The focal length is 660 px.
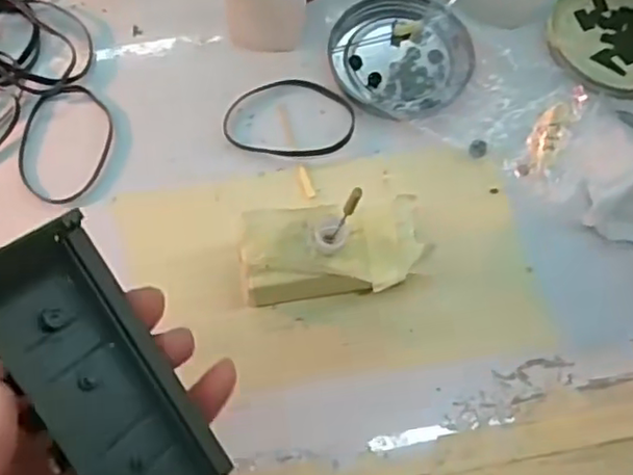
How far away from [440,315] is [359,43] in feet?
0.537

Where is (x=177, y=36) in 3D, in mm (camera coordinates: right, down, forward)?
(-81, -116, 373)

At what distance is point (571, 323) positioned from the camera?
1.069ft

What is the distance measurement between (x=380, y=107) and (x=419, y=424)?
0.163 meters

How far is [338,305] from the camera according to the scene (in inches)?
12.68

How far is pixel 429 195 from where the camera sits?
1.119 feet

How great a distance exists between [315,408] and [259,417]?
1.02 inches

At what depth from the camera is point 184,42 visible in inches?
14.63

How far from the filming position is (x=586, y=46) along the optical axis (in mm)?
381

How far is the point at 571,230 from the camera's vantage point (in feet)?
1.107

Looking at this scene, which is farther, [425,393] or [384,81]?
[384,81]

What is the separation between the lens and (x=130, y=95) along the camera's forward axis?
356 millimetres

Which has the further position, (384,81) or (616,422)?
(384,81)

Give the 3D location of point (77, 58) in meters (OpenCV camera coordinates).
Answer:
(-0.134, -0.100, 0.359)

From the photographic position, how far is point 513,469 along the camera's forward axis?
0.989 feet

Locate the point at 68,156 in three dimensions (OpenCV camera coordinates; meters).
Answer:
(-0.132, -0.043, 0.342)

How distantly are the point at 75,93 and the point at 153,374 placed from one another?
0.210m

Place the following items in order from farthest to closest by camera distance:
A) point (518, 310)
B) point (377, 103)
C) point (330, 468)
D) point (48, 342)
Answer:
point (377, 103) → point (518, 310) → point (330, 468) → point (48, 342)

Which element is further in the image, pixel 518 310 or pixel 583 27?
pixel 583 27

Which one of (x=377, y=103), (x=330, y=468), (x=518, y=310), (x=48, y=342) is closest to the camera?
(x=48, y=342)

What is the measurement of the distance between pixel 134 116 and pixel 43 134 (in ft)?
0.164

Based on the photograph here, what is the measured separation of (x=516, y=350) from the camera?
0.319 metres

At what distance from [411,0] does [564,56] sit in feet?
0.300
